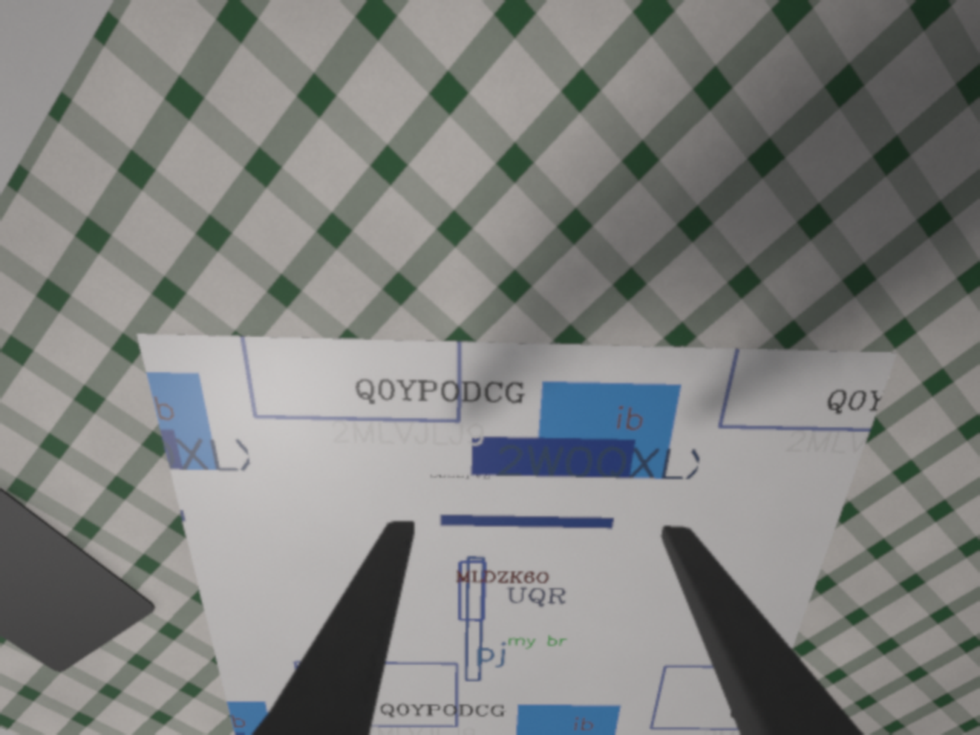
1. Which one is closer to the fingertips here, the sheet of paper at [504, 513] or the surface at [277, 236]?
sheet of paper
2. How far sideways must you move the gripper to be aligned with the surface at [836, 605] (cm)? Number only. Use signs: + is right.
10.9
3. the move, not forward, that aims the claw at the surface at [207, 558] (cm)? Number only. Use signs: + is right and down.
-10.5, 3.7
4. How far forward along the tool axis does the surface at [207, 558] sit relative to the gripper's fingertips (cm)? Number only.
3.1
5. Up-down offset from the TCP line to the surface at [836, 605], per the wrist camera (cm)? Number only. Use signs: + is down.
6.1
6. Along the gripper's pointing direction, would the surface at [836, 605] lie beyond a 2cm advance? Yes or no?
yes
